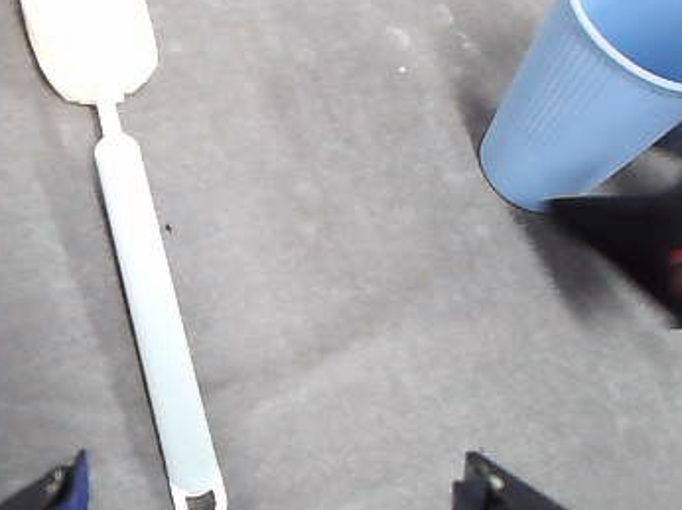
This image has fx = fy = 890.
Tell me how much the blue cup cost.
Can't tell from the photo.
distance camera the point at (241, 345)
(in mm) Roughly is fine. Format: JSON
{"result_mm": 367}
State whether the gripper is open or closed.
The gripper is open, with its fingers spread wide apart.
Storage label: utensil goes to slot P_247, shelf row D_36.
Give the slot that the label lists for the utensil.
The label lists slot P_247 for the utensil.
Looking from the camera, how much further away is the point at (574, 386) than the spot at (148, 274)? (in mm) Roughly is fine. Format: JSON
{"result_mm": 65}
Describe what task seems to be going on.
The robot seems to be getting ready to handle the items on the grey surface, though which one it will pick up isn't clear.
